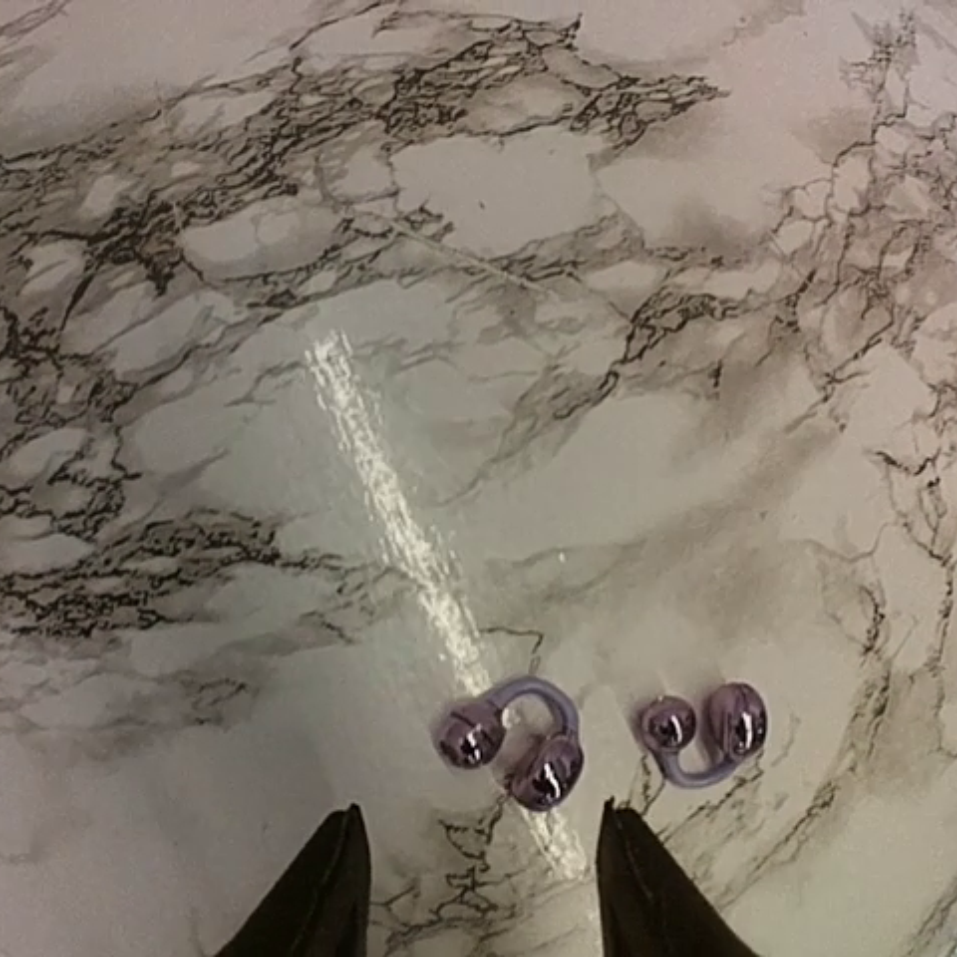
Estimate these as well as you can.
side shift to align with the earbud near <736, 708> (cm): right 5.7
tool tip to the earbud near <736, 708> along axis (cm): 4.2
